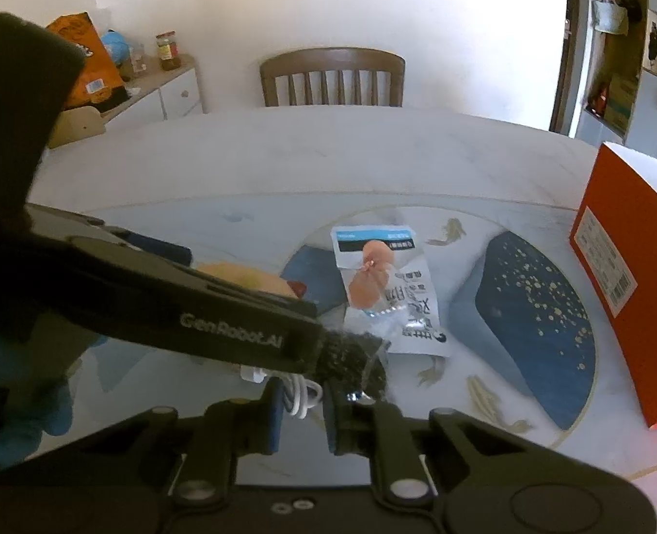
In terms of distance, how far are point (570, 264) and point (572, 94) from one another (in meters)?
3.03

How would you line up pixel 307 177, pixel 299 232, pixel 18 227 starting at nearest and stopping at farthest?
pixel 18 227 < pixel 299 232 < pixel 307 177

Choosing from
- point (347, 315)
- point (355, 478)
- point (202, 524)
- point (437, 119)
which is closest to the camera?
point (202, 524)

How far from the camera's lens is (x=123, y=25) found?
36.18 inches

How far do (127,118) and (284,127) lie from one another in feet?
1.51

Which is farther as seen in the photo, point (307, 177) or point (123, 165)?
point (123, 165)

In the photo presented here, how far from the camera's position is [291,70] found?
3.242 feet

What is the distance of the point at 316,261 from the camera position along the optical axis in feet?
0.92

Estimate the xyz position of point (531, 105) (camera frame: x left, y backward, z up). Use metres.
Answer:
(-0.753, -1.089, 0.613)

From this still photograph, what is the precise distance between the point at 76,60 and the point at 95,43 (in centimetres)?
71.9

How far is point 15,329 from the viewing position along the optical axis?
0.251 ft

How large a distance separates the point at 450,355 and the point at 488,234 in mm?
149

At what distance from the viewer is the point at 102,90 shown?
60.2 cm

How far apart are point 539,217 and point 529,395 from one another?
217mm

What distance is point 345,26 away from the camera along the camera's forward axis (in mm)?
981

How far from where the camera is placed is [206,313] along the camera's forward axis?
0.320 ft

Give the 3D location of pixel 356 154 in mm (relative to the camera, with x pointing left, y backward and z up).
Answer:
(-35, -422, 135)

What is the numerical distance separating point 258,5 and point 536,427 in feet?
4.10

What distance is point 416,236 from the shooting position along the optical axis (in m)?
0.30

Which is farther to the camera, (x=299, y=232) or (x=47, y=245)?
(x=299, y=232)

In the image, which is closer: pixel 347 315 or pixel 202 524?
pixel 202 524

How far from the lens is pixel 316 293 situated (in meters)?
0.25

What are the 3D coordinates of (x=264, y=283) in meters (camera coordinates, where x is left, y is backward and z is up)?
(0.036, -0.202, -0.009)
